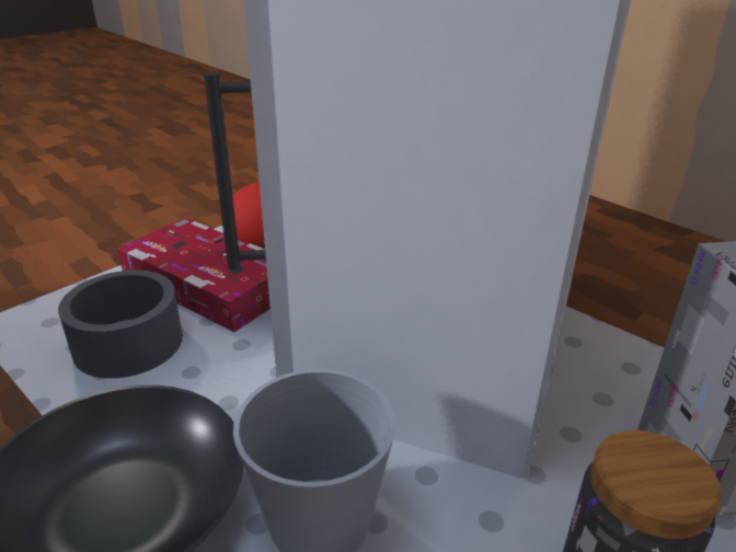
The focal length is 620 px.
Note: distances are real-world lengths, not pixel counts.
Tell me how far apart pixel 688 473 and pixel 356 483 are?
15.9 cm

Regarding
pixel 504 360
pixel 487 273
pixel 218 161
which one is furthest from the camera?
pixel 218 161

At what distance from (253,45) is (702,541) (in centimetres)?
33.2

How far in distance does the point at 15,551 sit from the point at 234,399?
0.576 feet

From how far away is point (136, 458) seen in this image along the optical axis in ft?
1.398

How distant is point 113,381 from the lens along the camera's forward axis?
49.9 cm

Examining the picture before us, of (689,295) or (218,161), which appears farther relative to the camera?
(218,161)

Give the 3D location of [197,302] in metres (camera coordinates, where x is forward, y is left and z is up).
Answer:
(0.572, 0.159, -0.025)

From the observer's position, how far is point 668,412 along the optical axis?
0.406m

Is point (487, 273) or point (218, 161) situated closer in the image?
point (487, 273)

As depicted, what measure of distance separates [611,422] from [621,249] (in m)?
0.289

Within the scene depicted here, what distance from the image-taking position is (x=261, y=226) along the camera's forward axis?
2.064 feet

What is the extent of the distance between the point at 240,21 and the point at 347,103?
109.1 cm

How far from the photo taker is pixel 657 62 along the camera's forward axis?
707 mm

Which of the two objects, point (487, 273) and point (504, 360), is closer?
point (487, 273)

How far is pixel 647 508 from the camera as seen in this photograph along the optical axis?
0.279 metres

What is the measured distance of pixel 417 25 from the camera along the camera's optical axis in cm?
30.2

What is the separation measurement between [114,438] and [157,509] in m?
0.072

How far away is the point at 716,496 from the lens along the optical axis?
285mm

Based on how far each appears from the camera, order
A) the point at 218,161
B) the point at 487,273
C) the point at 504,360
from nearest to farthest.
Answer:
the point at 487,273 < the point at 504,360 < the point at 218,161

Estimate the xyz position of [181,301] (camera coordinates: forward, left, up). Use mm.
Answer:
(589, 180, -25)

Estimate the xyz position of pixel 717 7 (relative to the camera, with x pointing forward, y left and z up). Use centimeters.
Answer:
(64.4, -35.8, 27.6)

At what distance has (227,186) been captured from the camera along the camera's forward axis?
47.6 cm
